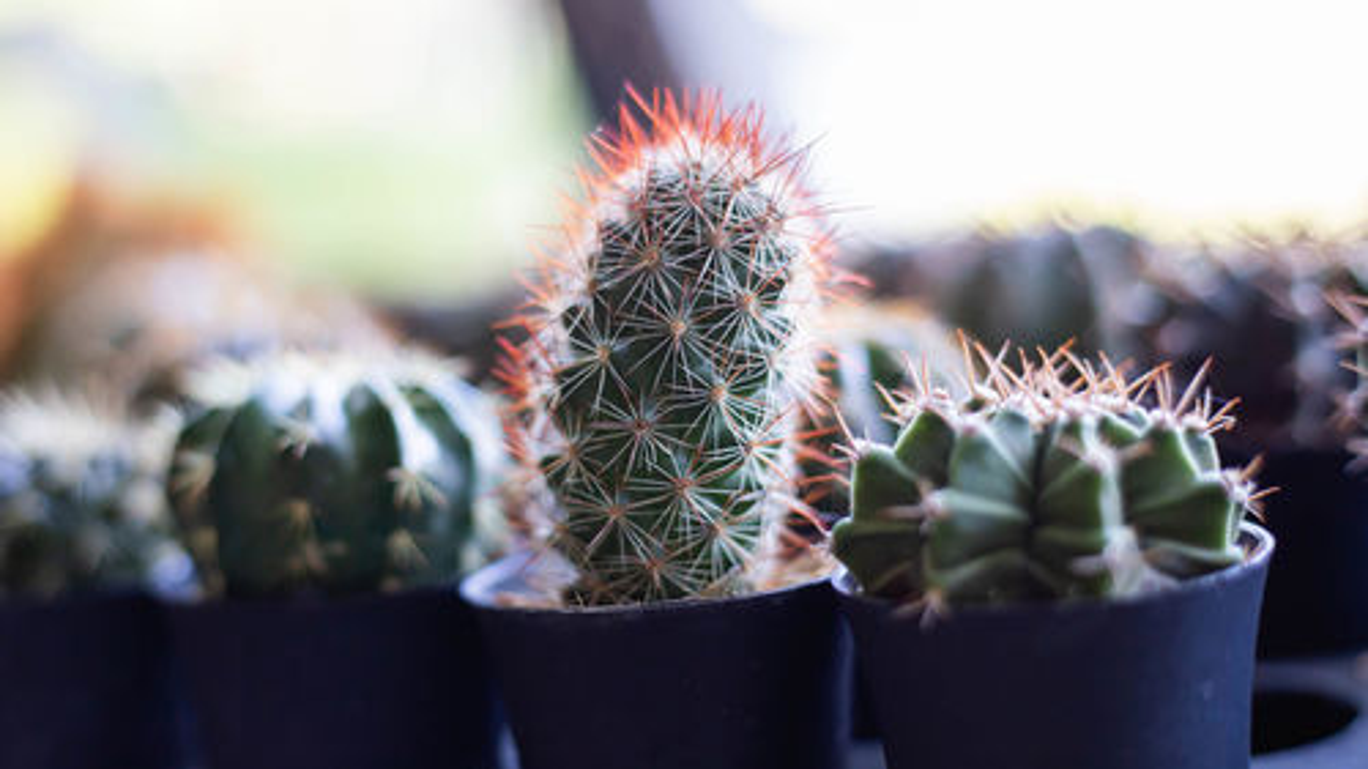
extra depth of the spot at pixel column 138, row 570 over the spot at pixel column 532, row 655 (centimetres) = 8.9
distance from the plant pot near column 337, row 682 to the cactus crown near column 674, row 357 (centimetres) = 8.8
the plant pot near column 337, row 682 to the cactus crown near column 674, row 357 depth separation (centimetres) = 4.1
Euclidean the spot at pixel column 1027, row 625–the spot at pixel column 532, row 655 (centimetres) = 7.8
the spot at pixel column 1027, row 625 depth (from camera) (centimetres) = 23.5
the spot at pixel column 430, row 570 distance to camera (centimetres) = 31.7
